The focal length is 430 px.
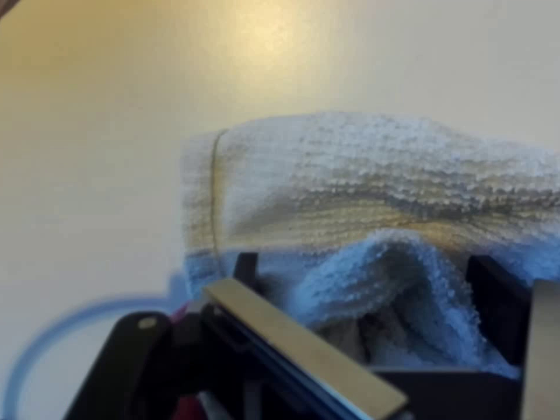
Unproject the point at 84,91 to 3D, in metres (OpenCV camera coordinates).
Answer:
(-0.083, -0.051, 0.184)

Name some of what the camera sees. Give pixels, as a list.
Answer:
- thin pale cord (79, 315)

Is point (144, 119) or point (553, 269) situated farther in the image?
point (144, 119)

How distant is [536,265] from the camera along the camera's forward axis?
0.138 m

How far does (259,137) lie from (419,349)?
9.8 centimetres

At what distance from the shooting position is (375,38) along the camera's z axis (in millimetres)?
172

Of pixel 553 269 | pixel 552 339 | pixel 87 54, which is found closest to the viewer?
pixel 552 339

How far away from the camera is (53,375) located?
0.204 metres

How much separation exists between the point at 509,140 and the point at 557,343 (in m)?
0.109

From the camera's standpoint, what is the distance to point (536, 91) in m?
0.170

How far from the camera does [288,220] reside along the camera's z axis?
155mm

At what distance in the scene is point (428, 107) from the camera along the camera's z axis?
6.85 inches

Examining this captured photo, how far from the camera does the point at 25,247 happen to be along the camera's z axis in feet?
0.644

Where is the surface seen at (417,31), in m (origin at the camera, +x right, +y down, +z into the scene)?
(0.055, -0.071, 0.171)

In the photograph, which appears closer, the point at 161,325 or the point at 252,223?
the point at 161,325

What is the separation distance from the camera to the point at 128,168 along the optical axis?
0.614ft

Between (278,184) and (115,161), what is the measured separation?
0.079 metres

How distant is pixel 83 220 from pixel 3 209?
0.037 meters
